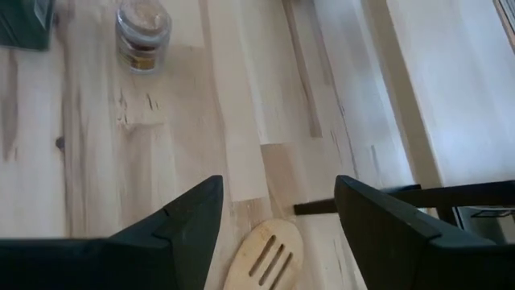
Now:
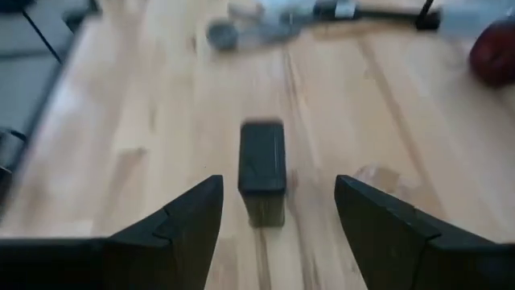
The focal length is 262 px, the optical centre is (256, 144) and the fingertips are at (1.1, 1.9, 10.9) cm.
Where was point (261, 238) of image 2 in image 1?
[10, 58]
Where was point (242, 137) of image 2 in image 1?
out of view
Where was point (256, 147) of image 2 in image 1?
out of view
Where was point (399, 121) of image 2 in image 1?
out of view
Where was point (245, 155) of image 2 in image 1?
out of view
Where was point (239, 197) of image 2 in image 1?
out of view
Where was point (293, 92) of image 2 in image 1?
out of view
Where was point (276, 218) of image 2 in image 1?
[35, 41]
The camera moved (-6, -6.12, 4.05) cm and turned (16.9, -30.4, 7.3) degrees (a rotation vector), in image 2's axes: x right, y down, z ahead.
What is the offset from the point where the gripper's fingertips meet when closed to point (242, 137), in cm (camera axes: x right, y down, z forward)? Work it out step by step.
Match in image 1: out of view, so can't triangulate
Estimated depth ≈ 18.7 cm
Right of the camera = (x − centre x) × depth ÷ focal length = (242 − 256) × 18.7 ÷ 262 = -1.0 cm
Down from the camera = (y − centre y) × depth ÷ focal length = (137 − 144) × 18.7 ÷ 262 = -0.5 cm
From the fingertips = (right, down, depth) − fingertips = (-1.0, -0.5, 18.7) − (1.1, 1.9, 10.9) = (-2.1, -2.4, 7.8) cm
Between the fingers? no
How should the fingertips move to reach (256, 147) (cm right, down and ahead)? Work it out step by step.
Match in image 1: out of view, so can't triangulate
Estimated depth ≈ 18.1 cm
Right of the camera = (x − centre x) × depth ÷ focal length = (256 − 256) × 18.1 ÷ 262 = 0.0 cm
Down from the camera = (y − centre y) × depth ÷ focal length = (147 − 144) × 18.1 ÷ 262 = 0.2 cm
From the fingertips = (right, down, depth) − fingertips = (0.0, 0.2, 18.1) − (1.1, 1.9, 10.9) = (-1.1, -1.7, 7.2) cm
Between the fingers? no
